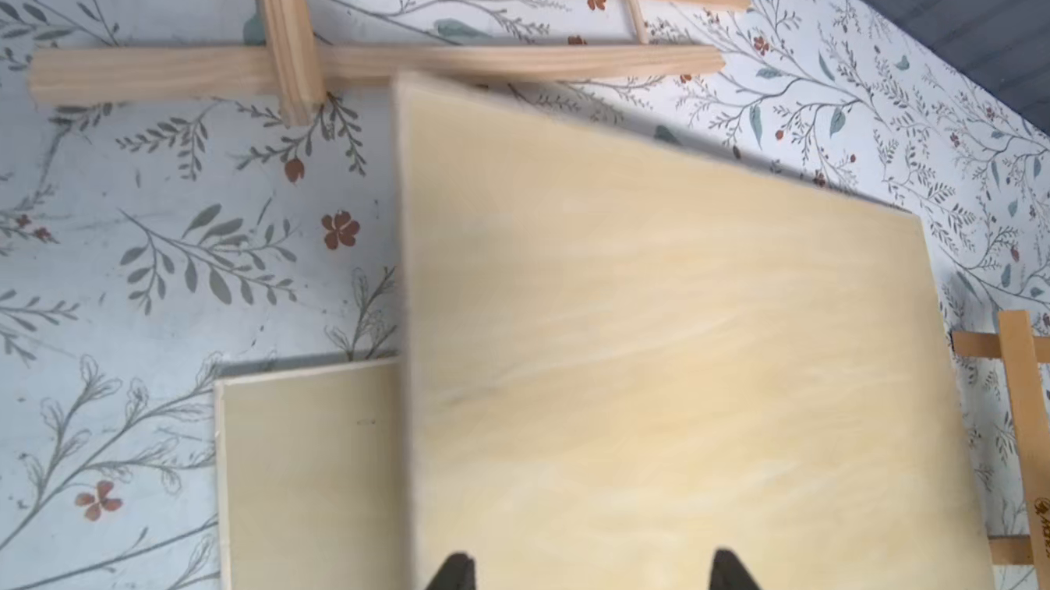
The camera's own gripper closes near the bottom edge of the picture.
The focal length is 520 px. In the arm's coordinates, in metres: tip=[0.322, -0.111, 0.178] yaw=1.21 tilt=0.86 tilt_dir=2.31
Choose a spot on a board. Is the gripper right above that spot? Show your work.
Board: pixel (315, 559)
Where the gripper would land: (416, 493)
Error right in the image ≈ -0.038 m
Error up in the image ≈ -0.022 m
Image right, in the arm's axes = (cos(yaw), sin(yaw)) = (cos(1.21), sin(1.21)) = (0.353, 0.936)
Image up, in the arm's axes = (-sin(yaw), cos(yaw)) = (-0.936, 0.353)
Move = error right × image right + error up × image up = -0.038 × (0.353, 0.936) + (-0.022) × (-0.936, 0.353) = (0.007, -0.043) m
New position = tip + move = (0.322, -0.111) + (0.007, -0.043) = (0.329, -0.154) m
Length of the move = √(0.007² + (-0.043)²) = 0.044 m
Lined up (within 0.02 m)? 0.044 ≥ 0.02, so no
